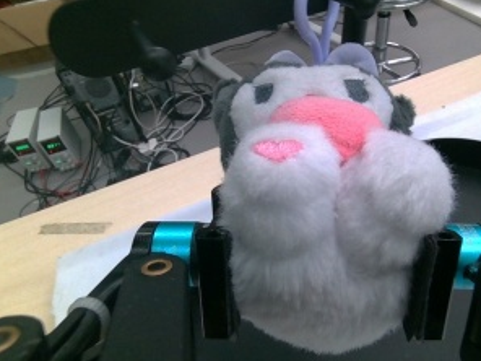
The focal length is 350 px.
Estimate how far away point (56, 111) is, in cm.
135.4
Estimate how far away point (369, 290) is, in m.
0.077
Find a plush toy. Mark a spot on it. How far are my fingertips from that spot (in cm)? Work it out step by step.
Where the fingertips would meet: at (308, 215), depth ≈ 11.4 cm
Plush toy: at (337, 189), depth ≈ 7.5 cm
Forward = object depth − fingertip depth = 7.5 − 11.4 = -3.9 cm
Right of the fingertips ≈ 0.3 cm
Down from the fingertips ≈ -0.8 cm
Straight-line distance = √(forward² + right² + down²) = √((-3.9)² + 0.3² + (-0.8)²) = 4.0 cm
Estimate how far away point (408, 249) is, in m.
0.077
